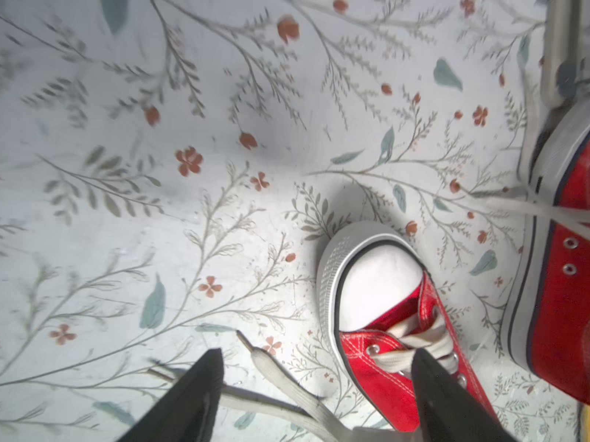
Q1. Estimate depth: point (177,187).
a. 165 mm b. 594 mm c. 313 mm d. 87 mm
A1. a.

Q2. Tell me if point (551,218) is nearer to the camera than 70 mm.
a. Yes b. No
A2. b.

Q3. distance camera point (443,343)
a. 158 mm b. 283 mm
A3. a.

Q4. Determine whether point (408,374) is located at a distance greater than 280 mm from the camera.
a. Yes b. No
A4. b.

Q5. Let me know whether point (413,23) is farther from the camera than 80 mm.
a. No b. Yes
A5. b.

